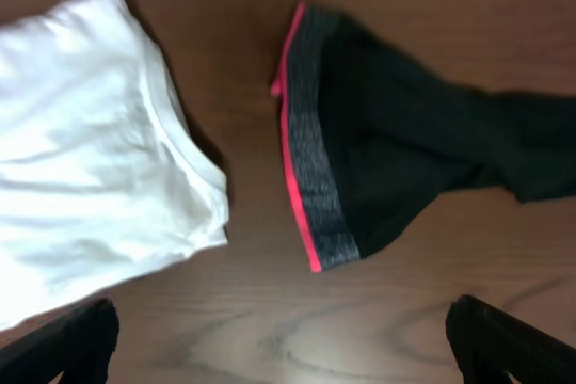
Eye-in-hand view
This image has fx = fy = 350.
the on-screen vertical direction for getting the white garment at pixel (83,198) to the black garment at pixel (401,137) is up
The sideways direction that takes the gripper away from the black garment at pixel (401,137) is left.
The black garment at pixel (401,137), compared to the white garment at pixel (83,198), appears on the right side in the image.
